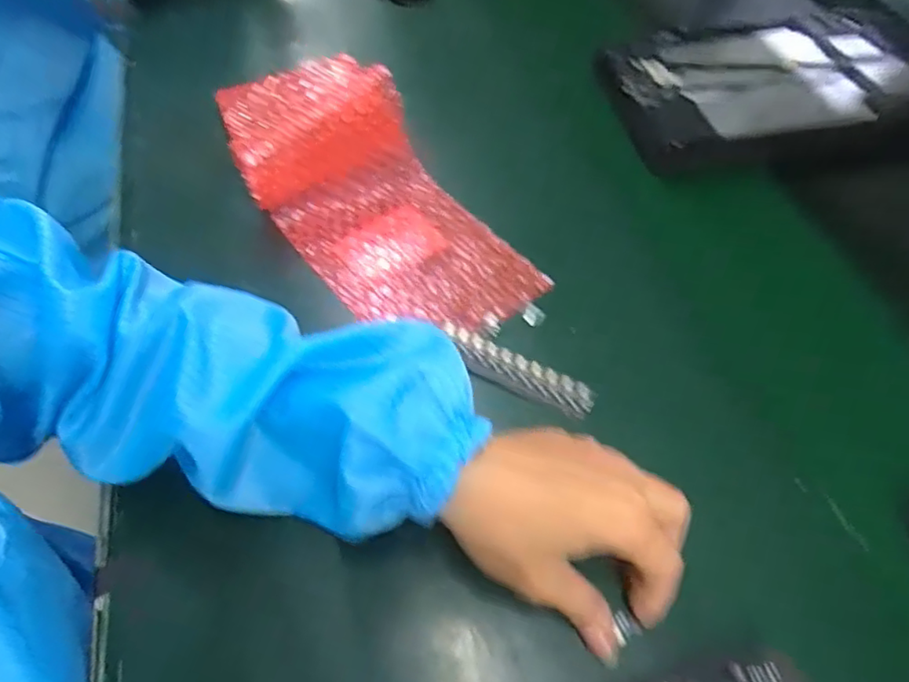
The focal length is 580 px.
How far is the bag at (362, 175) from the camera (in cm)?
40.2
